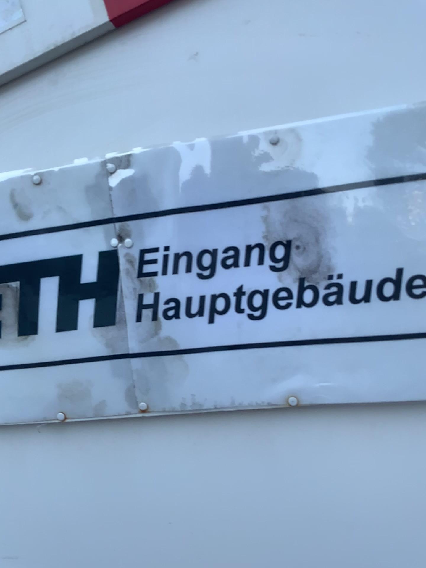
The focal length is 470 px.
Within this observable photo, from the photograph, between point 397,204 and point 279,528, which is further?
point 279,528

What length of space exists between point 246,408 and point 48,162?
0.40 metres

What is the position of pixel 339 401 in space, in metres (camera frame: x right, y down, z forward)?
(0.14, 0.13, 0.51)

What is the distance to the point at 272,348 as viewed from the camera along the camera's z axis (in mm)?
521

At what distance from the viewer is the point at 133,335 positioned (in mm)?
540

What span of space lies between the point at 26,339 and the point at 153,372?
0.55 feet

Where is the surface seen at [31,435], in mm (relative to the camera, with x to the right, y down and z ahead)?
(-236, 205, 614)

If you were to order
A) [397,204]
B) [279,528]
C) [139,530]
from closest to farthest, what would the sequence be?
1. [397,204]
2. [279,528]
3. [139,530]

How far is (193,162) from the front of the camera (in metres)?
0.52

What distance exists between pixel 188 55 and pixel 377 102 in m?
0.23

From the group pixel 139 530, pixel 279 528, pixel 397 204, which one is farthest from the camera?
pixel 139 530

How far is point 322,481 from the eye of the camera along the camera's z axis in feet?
1.76

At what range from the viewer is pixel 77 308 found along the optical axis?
1.84 feet

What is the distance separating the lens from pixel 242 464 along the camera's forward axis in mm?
557

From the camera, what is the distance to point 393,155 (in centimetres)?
49

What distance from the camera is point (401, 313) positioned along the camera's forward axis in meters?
0.50

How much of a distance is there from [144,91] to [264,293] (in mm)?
296

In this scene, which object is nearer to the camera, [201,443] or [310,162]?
[310,162]

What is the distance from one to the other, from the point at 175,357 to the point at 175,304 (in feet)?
0.20

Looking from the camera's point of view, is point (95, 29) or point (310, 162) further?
point (95, 29)

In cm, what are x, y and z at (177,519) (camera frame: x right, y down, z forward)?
(-4, 29, 57)

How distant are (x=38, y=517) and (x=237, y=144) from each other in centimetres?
53

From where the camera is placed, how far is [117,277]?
21.7 inches
